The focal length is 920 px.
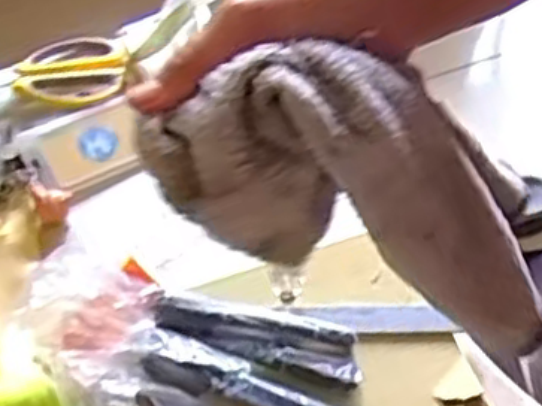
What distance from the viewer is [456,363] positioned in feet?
2.090

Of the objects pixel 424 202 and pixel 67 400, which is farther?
pixel 67 400

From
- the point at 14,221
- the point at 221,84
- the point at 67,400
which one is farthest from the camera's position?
the point at 14,221

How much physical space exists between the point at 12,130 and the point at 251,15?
51.0cm

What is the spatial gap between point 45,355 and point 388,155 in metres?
0.318

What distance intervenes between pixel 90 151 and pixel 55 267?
203 millimetres

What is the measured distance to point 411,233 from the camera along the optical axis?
0.393 metres

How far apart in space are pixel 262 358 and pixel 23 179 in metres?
0.268

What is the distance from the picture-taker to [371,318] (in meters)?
0.655

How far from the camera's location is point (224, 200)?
1.193 feet

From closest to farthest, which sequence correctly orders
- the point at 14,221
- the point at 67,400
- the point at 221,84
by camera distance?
the point at 221,84
the point at 67,400
the point at 14,221

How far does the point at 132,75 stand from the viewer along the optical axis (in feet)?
2.688

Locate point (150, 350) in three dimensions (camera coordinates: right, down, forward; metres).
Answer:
(-0.079, 0.096, 0.604)

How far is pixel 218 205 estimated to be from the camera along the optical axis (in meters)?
0.366

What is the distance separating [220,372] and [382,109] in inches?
11.64

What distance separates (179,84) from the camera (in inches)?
14.66

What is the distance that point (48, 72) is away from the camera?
846mm

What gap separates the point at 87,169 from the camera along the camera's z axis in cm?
77.1

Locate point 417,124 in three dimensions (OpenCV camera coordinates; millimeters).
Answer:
(59, -32, 373)

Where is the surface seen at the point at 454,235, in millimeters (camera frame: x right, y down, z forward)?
(81, 14, 405)

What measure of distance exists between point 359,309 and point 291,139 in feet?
1.046

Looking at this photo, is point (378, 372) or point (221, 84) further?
point (378, 372)

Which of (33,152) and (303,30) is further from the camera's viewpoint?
(33,152)
